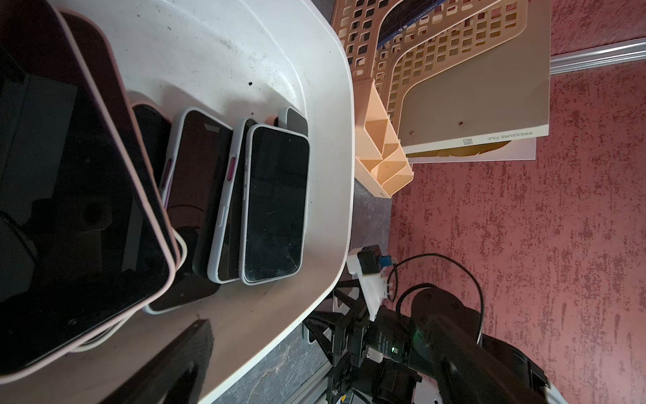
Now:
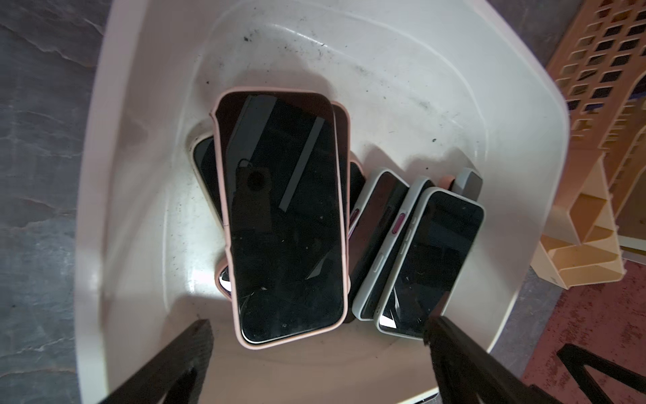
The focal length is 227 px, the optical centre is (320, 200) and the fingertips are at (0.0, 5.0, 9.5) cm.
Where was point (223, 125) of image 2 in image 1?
out of view
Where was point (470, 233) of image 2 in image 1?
[303, 163]
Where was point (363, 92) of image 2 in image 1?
[132, 16]
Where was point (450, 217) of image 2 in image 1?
[281, 152]
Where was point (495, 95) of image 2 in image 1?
[287, 30]
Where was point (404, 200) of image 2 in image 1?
[231, 143]
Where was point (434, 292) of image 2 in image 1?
[289, 226]
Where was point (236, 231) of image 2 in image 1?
out of view
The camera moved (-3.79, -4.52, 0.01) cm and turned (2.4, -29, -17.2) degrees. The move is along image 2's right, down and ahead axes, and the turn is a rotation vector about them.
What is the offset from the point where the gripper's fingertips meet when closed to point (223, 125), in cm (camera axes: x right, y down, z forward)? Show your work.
In image 1: out of view, so can't triangulate
Estimated depth ≈ 12.8 cm
Right of the camera ≈ -5.5 cm
Down from the camera ≈ -4.0 cm
From the fingertips = (right, down, depth) − fingertips = (-5.5, -4.0, 12.8) − (0.0, 5.0, 9.5) = (-5.5, -9.0, 3.3) cm
Is that point where the fingertips would close? no
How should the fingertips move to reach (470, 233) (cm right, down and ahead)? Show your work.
In image 1: (303, 163)
Lens distortion: small, but non-square pixels can throw off triangulation
Estimated depth ≈ 23.2 cm
Right of the camera ≈ 15.4 cm
Down from the camera ≈ 3.2 cm
From the fingertips = (right, down, depth) − fingertips = (15.4, 3.2, 23.2) − (0.0, 5.0, 9.5) = (15.4, -1.8, 13.7) cm
Is that point where the fingertips would close? no
